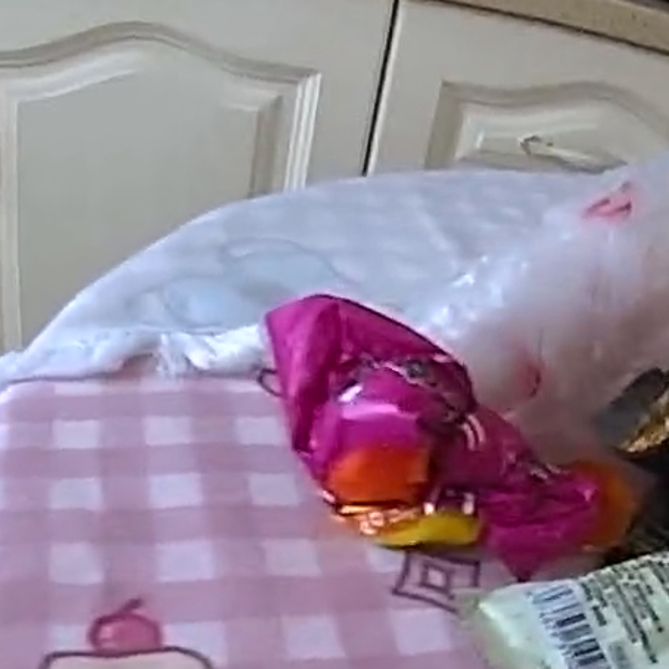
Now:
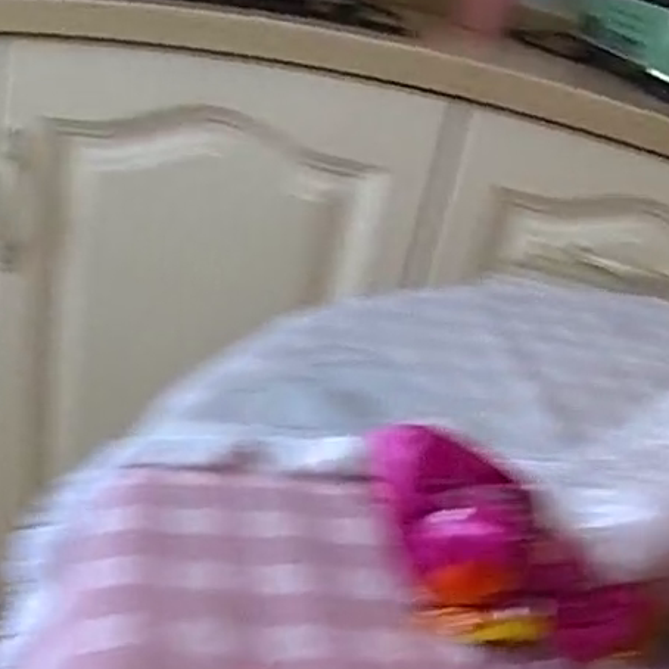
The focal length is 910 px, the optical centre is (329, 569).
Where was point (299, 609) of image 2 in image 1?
[194, 523]
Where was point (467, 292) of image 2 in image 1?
[404, 178]
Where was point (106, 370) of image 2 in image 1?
[51, 305]
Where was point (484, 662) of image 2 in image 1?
[408, 570]
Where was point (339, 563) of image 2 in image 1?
[242, 467]
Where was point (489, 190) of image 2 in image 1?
[435, 87]
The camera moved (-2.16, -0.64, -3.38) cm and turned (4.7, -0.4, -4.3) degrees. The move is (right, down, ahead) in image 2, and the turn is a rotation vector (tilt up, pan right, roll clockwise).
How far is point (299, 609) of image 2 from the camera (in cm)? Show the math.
Match in image 1: (194, 523)
Lens distortion: small
With the camera's turn undone = (194, 523) rotated by (-4.7, 0.4, 4.3) degrees = (202, 588)
Disparity in x = 202 - 299 = -97 px
Pixels from centre = 202 - 329 = -127 px
Depth = (focal length * move right - pixels from centre * move ahead) / disparity = (910 * (-2.16) - (-127) * (-3.38)) / (-97) = (-1965.6 - 429.26) / (-97) = -2394.86 / (-97) = 24.7 cm
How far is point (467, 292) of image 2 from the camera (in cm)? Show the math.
Match in image 1: (404, 178)
Lens distortion: too large to triangulate
Depth ≈ 45.0 cm
